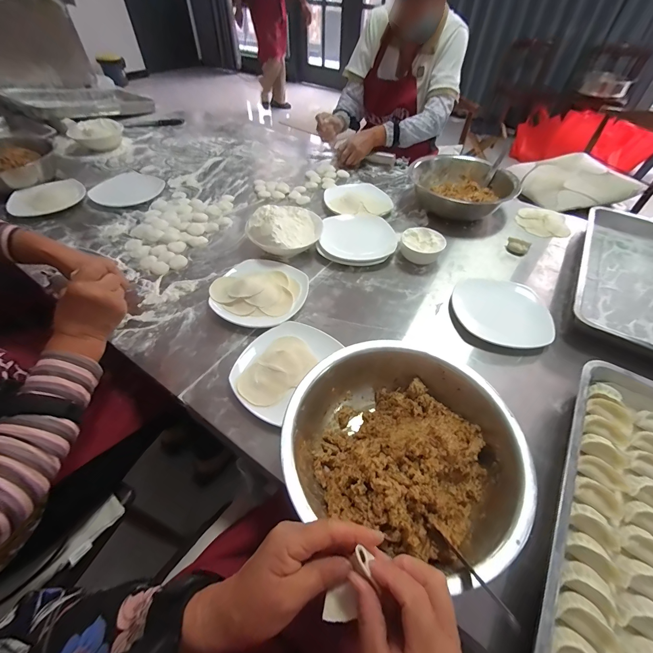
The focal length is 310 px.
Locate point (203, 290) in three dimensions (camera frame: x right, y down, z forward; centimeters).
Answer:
(-25.5, -7.4, 65.1)

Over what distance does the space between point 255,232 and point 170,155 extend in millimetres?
684

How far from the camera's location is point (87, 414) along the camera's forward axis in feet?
1.720

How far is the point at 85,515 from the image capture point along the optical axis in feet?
1.682

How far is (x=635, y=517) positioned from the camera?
1.247 feet

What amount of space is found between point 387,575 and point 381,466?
0.497ft

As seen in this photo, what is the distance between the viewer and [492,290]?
0.616m

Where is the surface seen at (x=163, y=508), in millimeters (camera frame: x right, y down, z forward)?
(-435, 486, 838)

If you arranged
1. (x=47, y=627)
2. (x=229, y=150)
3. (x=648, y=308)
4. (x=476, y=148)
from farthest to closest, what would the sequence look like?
1. (x=476, y=148)
2. (x=229, y=150)
3. (x=648, y=308)
4. (x=47, y=627)

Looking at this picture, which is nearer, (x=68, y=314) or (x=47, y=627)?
(x=47, y=627)

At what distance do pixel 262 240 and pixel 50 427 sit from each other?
0.460 metres

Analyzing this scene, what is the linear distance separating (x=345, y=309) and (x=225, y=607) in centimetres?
47.8

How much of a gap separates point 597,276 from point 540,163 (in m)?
0.987

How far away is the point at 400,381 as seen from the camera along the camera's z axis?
0.488 m

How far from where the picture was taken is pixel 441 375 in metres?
0.456

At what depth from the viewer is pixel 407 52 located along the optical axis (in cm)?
102.2

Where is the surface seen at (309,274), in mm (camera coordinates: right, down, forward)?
(-37, -115, 690)

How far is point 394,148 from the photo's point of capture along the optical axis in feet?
3.366

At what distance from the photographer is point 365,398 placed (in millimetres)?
493

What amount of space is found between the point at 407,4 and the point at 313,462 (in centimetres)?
126.5

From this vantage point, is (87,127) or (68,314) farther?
(87,127)

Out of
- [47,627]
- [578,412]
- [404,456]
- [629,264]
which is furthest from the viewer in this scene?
[629,264]

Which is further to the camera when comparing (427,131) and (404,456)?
(427,131)
